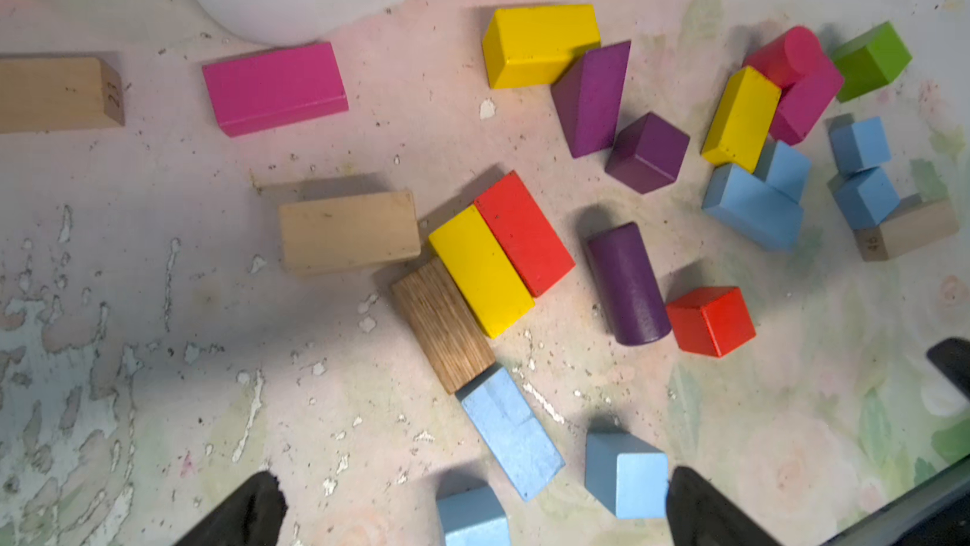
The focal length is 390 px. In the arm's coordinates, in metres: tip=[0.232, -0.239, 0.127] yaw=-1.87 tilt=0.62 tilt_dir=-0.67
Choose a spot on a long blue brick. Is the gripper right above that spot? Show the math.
Long blue brick: pixel (511, 432)
Where the gripper would land: (417, 377)
Error right in the picture ≈ 0.045 m
Error up in the picture ≈ -0.025 m
Picture right, in the arm's axes = (cos(yaw), sin(yaw)) = (cos(-1.87), sin(-1.87)) = (-0.295, -0.956)
Picture up, in the arm's axes = (-sin(yaw), cos(yaw)) = (0.956, -0.295)
Move = error right × picture right + error up × picture up = 0.045 × (-0.295, -0.956) + (-0.025) × (0.956, -0.295) = (-0.037, -0.036) m
Target = tip + move = (0.232, -0.239) + (-0.037, -0.036) = (0.195, -0.275) m
Length of the move = √((-0.037)² + (-0.036)²) = 0.052 m
Lined up (within 0.02 m)? 0.052 ≥ 0.02, so no
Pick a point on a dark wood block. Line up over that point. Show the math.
Dark wood block: pixel (442, 326)
Where the gripper would land: (417, 377)
Error right in the picture ≈ 0.010 m
Error up in the picture ≈ 0.025 m
Picture right, in the arm's axes = (cos(yaw), sin(yaw)) = (cos(-1.87), sin(-1.87)) = (-0.295, -0.956)
Picture up, in the arm's axes = (-sin(yaw), cos(yaw)) = (0.956, -0.295)
Move = error right × picture right + error up × picture up = 0.010 × (-0.295, -0.956) + 0.025 × (0.956, -0.295) = (0.021, -0.017) m
Target = tip + move = (0.232, -0.239) + (0.021, -0.017) = (0.253, -0.256) m
Length of the move = √(0.021² + (-0.017)²) = 0.027 m
Lined up to begin with (within 0.02 m)? 0.027 ≥ 0.02, so no
